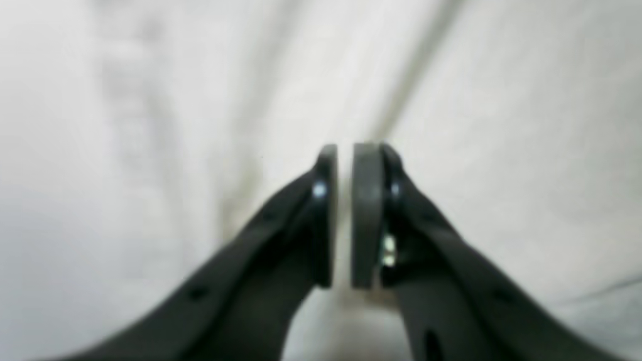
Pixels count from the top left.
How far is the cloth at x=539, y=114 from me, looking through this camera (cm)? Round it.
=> Around 14 centimetres.
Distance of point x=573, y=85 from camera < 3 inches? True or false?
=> False.
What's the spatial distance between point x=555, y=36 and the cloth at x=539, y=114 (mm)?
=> Estimated: 35 millimetres.
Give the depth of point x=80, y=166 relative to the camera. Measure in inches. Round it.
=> That's 7 inches.
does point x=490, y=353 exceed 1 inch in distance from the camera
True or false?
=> True.
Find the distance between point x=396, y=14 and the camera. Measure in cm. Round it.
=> Approximately 15 centimetres.
